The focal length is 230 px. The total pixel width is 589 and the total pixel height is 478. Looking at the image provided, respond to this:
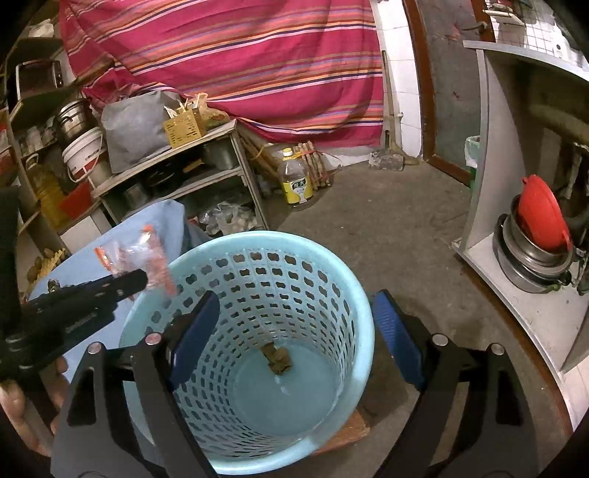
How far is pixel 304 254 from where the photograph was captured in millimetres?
243

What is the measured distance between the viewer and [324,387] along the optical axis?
0.291m

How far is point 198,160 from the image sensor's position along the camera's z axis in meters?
0.929

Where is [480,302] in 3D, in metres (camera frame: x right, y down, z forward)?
(0.653, 0.239, 0.572)

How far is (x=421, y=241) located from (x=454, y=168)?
0.688m

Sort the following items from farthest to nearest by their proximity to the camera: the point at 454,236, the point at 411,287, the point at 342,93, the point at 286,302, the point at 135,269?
1. the point at 342,93
2. the point at 454,236
3. the point at 411,287
4. the point at 286,302
5. the point at 135,269

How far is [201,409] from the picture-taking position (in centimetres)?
20.5

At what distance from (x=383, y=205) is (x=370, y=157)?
54.2 cm

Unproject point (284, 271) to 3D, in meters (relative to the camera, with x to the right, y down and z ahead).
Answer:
(-0.012, 0.047, 0.280)

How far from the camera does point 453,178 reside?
1.168 metres

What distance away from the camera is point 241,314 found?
32.9 cm

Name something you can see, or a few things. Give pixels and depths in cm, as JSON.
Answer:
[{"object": "wrapper", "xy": [142, 257], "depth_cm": 17.5}, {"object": "basket", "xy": [353, 294], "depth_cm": 17.5}, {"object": "wad", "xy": [277, 359], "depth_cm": 34.0}]

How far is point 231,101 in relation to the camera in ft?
3.471

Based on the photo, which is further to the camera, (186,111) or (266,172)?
(266,172)

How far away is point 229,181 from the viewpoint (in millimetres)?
1199

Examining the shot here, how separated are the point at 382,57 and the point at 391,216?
1.077 m

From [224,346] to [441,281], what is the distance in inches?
29.67

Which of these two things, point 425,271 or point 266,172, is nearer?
point 425,271
